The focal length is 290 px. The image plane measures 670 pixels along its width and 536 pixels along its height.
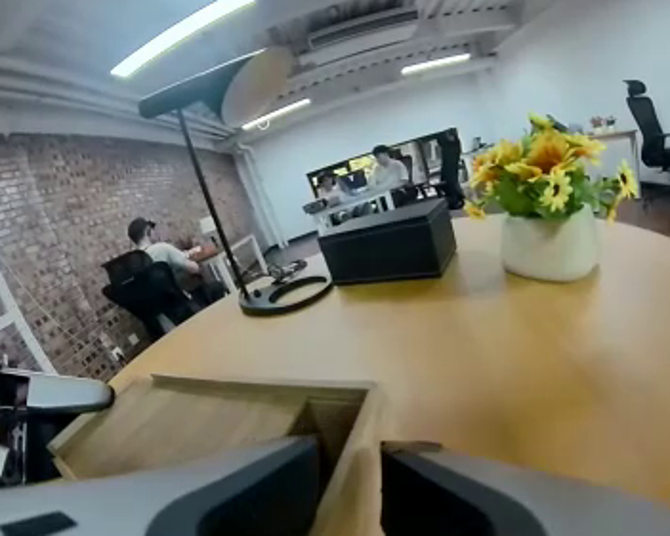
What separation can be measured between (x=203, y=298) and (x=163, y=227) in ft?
4.95

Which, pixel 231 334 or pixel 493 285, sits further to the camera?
pixel 231 334

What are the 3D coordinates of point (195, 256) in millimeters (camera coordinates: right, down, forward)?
(-1390, -132, 2751)

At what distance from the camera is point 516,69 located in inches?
161.97

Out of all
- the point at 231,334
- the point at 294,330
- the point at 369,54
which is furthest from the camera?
the point at 369,54

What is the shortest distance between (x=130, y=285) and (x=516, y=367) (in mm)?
2150

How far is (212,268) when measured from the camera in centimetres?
295.4

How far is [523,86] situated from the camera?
4090 mm

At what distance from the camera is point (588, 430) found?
0.423 ft

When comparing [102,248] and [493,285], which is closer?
[493,285]

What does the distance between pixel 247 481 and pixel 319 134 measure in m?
6.24

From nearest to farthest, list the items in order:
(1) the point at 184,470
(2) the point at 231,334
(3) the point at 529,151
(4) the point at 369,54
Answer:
(1) the point at 184,470 < (3) the point at 529,151 < (2) the point at 231,334 < (4) the point at 369,54

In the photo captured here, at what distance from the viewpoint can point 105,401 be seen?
8.81 inches

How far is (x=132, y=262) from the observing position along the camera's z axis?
1.71 m

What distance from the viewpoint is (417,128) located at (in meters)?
5.45

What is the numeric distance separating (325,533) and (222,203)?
18.199 ft

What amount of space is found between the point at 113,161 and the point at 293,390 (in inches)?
153.69

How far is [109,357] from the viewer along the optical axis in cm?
202.7

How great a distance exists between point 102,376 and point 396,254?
101.98 inches

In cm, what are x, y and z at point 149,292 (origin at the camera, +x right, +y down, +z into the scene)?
(-127.6, 14.8, 180.4)

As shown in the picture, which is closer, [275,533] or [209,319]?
[275,533]

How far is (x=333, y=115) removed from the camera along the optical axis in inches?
217.75

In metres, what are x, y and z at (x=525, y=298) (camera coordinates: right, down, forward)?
(0.221, 0.032, 0.294)
